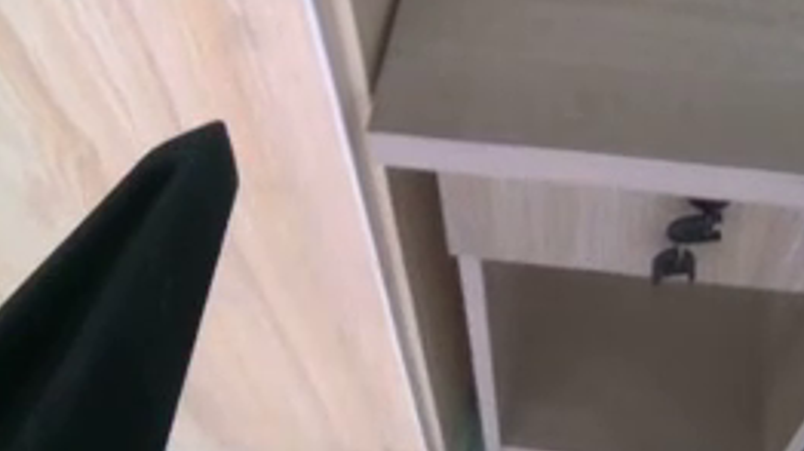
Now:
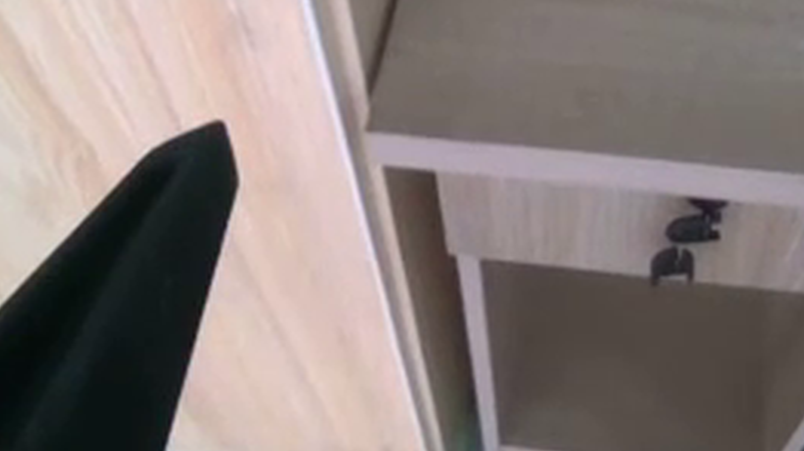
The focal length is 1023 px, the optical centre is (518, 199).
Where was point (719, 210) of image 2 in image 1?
[720, 210]
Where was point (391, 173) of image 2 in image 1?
[392, 173]
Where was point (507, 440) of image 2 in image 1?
[508, 440]
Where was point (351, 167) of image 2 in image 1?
[353, 167]
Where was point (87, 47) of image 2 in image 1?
[89, 47]
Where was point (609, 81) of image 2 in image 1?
[611, 81]
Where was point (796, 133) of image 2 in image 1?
[798, 133]
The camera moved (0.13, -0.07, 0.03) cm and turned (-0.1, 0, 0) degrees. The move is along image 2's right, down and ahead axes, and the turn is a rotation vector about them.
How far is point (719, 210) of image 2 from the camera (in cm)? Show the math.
In image 1: (720, 210)
Lens distortion: small
With the camera's turn undone = (720, 210) rotated by (0.1, 0, 0) degrees = (720, 208)
Parallax in y = 208 - 210 = -2 px, too small to triangulate
Estimated depth ≈ 53.2 cm
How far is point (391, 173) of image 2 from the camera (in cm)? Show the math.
In image 1: (392, 173)
Lens distortion: small
With the camera's turn undone = (392, 173) rotated by (0.1, 0, 0) degrees = (392, 171)
Parallax in y = 171 - 173 = -2 px, too small to triangulate
Estimated depth ≈ 57.2 cm
